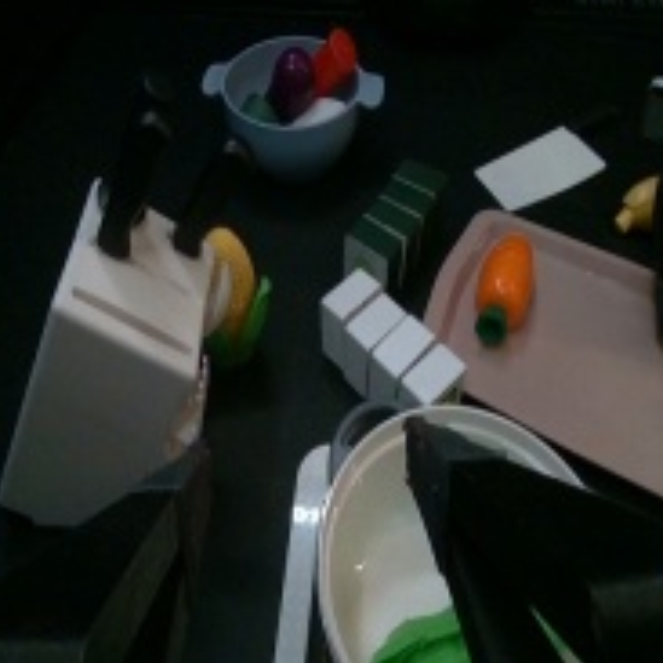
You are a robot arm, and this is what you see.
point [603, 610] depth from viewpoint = 7.3 centimetres
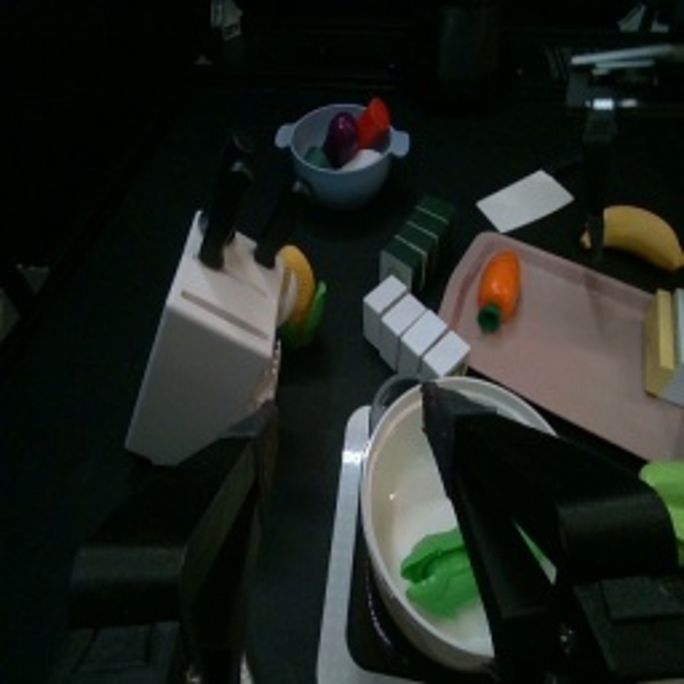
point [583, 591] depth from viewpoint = 7.1 centimetres
